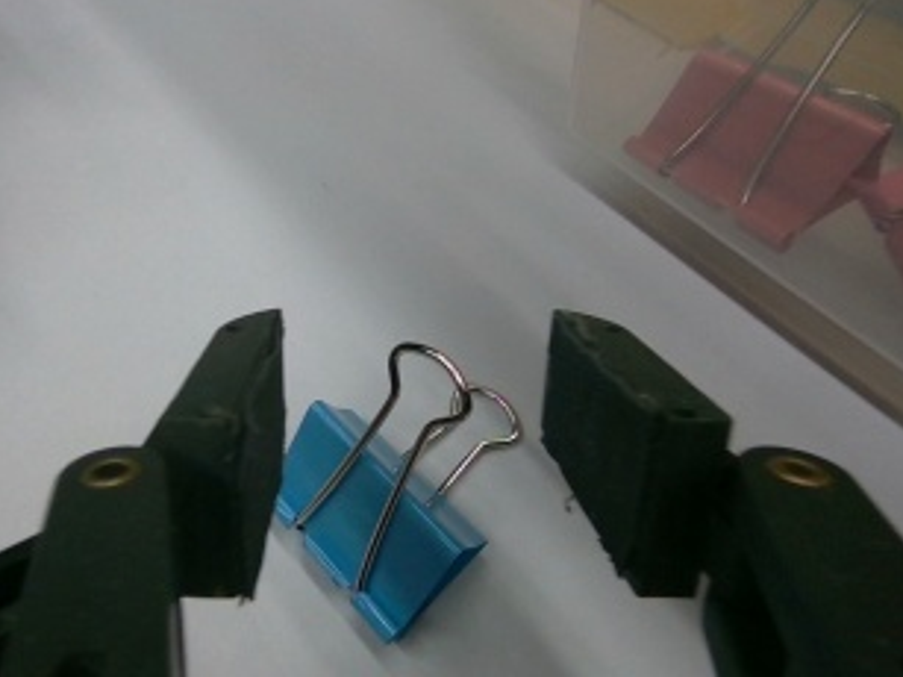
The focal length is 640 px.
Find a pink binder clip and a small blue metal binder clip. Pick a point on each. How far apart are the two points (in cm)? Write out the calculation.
Pink binder clip: at (766, 145), depth ≈ 11.6 cm
Small blue metal binder clip: at (392, 543), depth ≈ 12.0 cm
Gap across the image ≈ 10.1 cm
Depth gap = 12.0 - 11.6 = 0.4 cm
Total distance = √(gap across the image² + depth gap²) = √(10.1² + 0.4²) = 10.1 cm
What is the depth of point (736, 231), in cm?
13.3
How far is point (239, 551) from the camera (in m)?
0.071
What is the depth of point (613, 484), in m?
0.080
